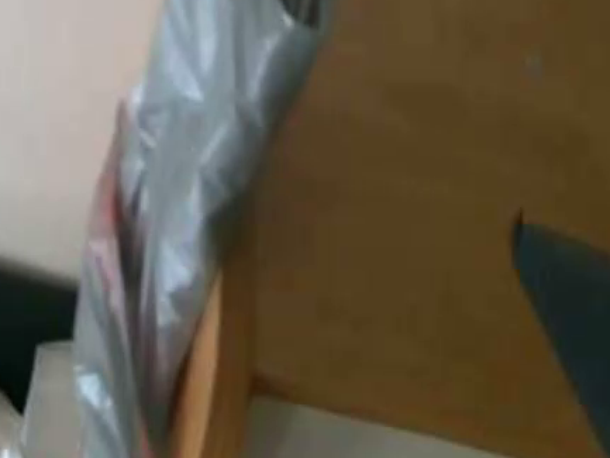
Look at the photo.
Okay, the garbage bag at (197, 148) versus point (337, 96): which one's closer to the camera?
The garbage bag at (197, 148)

Okay, point (10, 145) versus point (530, 41): which one's closer to the camera?
Point (530, 41)

Okay, the table at (520, 51) versus point (145, 229): which one's closer to the camera?
Point (145, 229)

Okay, point (233, 369) versus point (530, 64): which one's closer to the camera?
Point (233, 369)

Say whether point (148, 197) is located less than 10 cm from the camera that shot this.
No

